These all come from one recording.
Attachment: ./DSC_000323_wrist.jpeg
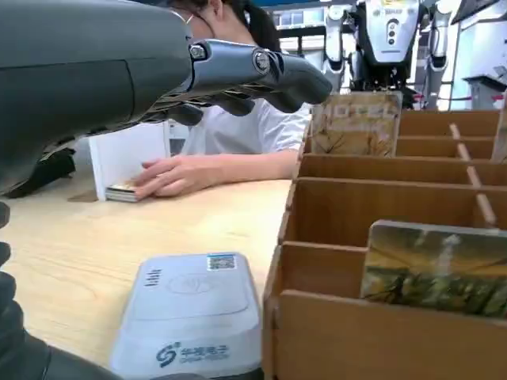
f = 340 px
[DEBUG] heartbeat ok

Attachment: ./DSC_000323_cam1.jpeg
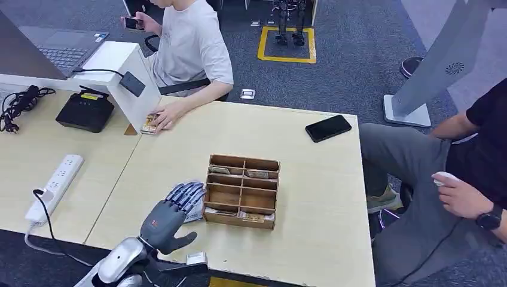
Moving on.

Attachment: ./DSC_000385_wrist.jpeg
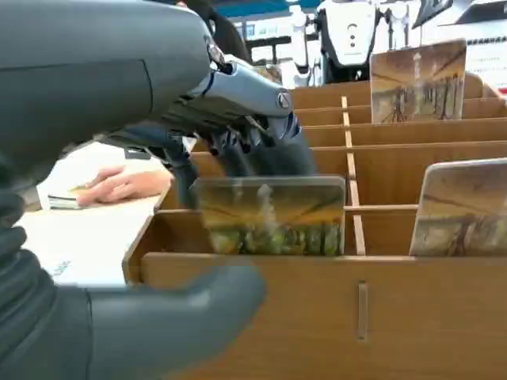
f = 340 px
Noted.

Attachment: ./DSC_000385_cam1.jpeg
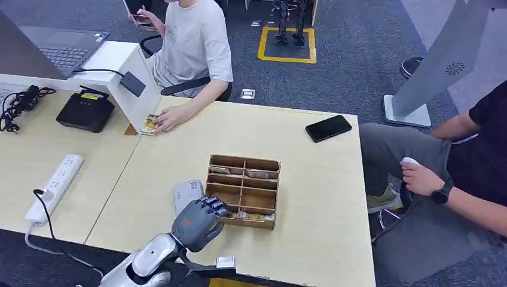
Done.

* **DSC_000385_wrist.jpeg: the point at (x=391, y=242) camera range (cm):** 14.8
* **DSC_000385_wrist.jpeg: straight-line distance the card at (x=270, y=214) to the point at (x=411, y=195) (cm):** 9.8
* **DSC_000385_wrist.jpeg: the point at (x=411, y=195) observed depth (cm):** 18.5
